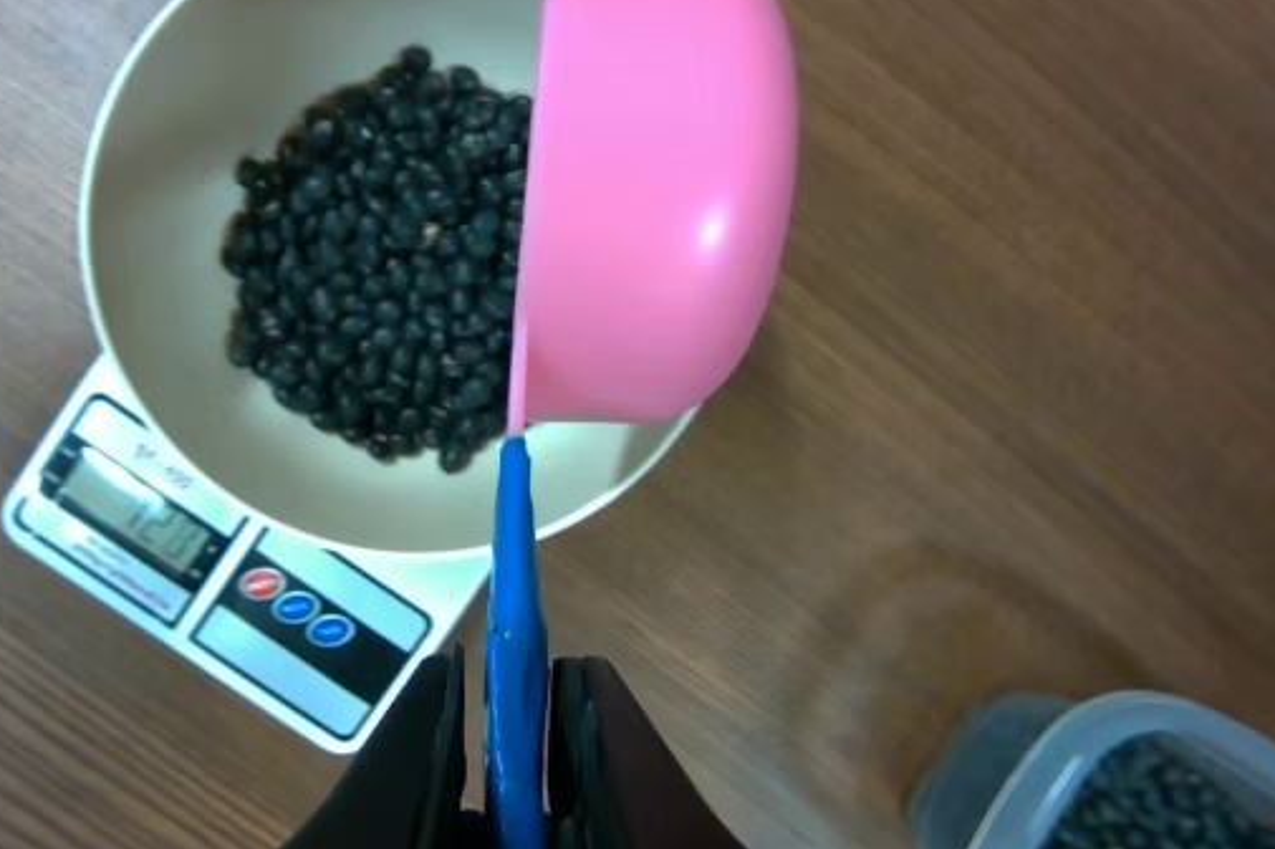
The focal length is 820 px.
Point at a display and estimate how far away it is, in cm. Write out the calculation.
Location: (109, 496)
Edge pixels: (70, 471), (200, 549)
Size in pixels = sqrt((200 - 70)**2 + (549 - 471)**2) = 152 px
Actual size ~ 5.2 cm
Distance from the camera = focal length * actual size / size in pixels = 820 * 5.2 / 152 = 28.1 cm
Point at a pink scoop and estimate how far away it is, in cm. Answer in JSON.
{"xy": [665, 104], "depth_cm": 10.2}
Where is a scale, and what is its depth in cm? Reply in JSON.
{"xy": [311, 625], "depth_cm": 28.4}
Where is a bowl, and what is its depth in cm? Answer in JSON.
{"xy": [301, 13], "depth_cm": 23.1}
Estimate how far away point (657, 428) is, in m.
0.217
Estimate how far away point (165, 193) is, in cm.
22.8
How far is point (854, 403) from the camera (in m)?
0.322
